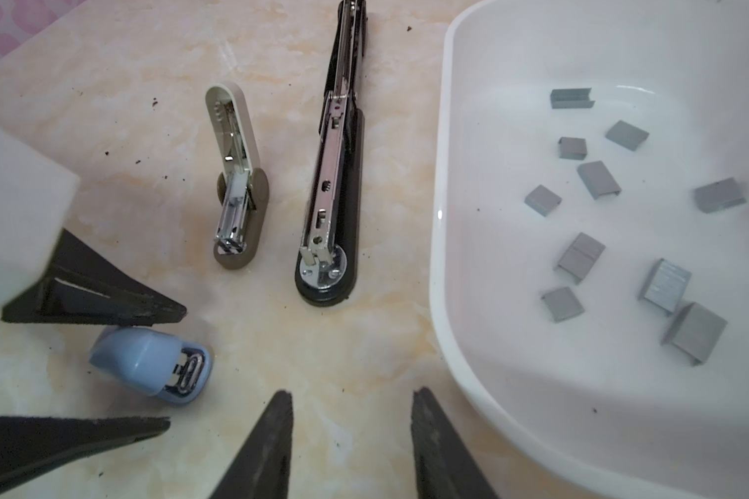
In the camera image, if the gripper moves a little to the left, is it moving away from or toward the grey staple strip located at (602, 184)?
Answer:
away from
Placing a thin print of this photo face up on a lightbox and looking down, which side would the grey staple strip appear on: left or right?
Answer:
right
